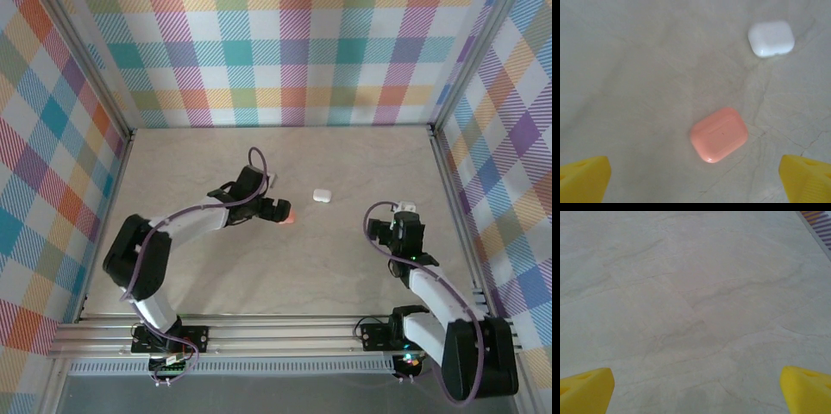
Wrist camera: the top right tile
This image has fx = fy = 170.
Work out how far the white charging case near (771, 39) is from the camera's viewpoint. Somewhere near 20.4 cm.
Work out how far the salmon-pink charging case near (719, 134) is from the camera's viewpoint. Somewhere near 16.7 cm.
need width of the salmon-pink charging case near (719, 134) Maybe 5.7 cm.
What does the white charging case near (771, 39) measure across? About 5.7 cm.
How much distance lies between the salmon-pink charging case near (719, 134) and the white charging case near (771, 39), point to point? Estimated: 13.7 cm.
